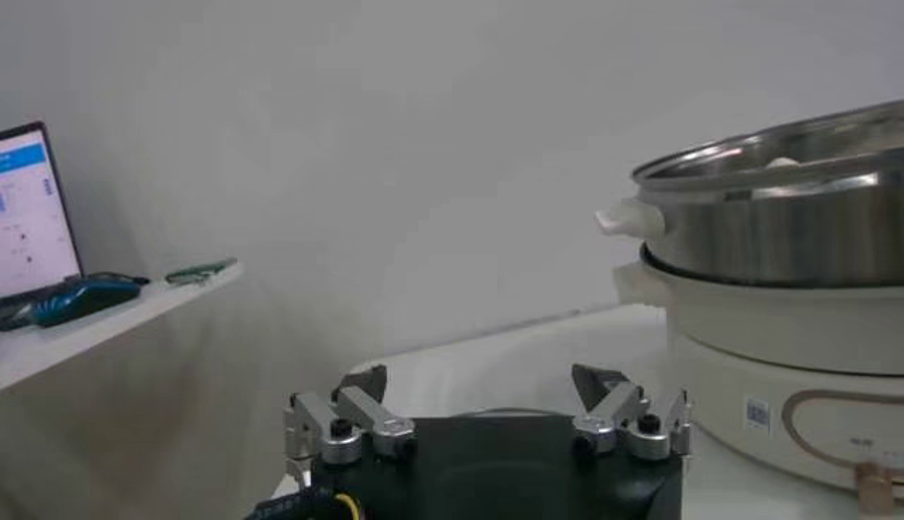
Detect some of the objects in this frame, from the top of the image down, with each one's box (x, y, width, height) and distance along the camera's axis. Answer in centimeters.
1. stainless steel steamer pot: [597, 102, 307, 186]; 25.4 cm
2. white electric cooker: [597, 102, 307, 412]; 27.8 cm
3. laptop: [0, 122, 83, 187]; 65.0 cm

